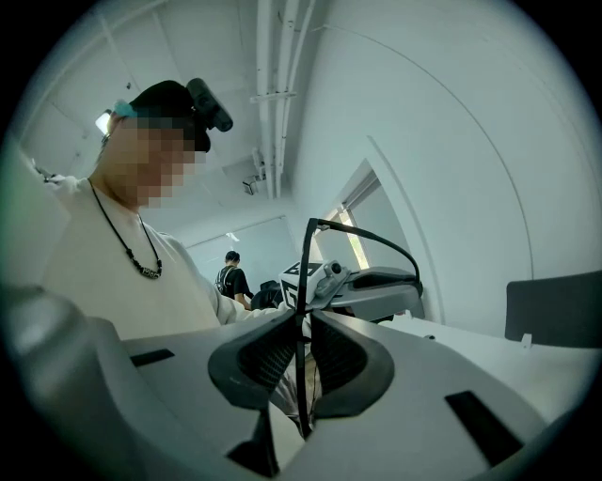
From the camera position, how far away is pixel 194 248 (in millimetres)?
2215

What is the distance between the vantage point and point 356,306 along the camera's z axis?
139 millimetres

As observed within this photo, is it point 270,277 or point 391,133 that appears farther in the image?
point 270,277

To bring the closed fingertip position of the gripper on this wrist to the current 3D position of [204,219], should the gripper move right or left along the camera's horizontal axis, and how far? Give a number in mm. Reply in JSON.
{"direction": "left", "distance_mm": 1828}

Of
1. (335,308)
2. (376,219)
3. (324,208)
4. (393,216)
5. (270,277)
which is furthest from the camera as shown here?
(270,277)

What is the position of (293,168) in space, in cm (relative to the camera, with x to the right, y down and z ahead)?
(-16.8, -118.6, 215.0)

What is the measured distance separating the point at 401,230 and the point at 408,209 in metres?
0.31

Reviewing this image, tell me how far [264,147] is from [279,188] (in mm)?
850

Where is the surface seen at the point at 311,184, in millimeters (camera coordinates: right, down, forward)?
(105, -706, 1682)

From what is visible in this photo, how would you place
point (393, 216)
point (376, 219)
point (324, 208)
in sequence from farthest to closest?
point (324, 208)
point (376, 219)
point (393, 216)

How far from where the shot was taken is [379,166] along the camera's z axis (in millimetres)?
690

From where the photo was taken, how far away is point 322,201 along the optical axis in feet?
5.08

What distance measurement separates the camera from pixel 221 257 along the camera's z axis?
2.28 m

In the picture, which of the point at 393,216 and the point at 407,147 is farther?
the point at 393,216

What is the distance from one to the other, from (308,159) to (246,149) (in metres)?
1.17

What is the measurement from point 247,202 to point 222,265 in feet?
4.05

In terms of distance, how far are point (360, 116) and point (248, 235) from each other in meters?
2.30

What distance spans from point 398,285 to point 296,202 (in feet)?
8.24

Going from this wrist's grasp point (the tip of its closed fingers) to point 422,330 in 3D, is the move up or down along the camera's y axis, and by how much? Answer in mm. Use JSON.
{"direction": "down", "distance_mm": 394}

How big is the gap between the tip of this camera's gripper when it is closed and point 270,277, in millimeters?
2405

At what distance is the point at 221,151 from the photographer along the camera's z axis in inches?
70.98

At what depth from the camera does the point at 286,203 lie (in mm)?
2632

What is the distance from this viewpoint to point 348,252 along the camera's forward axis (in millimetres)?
1629

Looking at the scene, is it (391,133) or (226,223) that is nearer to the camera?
(391,133)

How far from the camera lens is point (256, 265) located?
7.770 feet

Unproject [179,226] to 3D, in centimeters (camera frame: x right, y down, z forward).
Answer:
(-236.6, -27.8, 218.9)

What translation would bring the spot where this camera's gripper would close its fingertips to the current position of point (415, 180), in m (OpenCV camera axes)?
(0.537, -0.341, 0.432)
